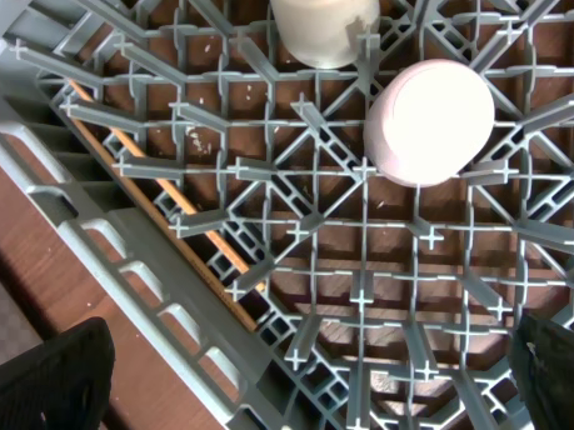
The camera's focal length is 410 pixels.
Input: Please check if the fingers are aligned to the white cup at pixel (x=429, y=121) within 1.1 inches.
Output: No
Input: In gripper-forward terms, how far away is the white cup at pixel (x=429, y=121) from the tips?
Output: Something like 5.3 inches.
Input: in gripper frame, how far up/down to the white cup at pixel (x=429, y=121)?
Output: You'd move 0.9 inches up.
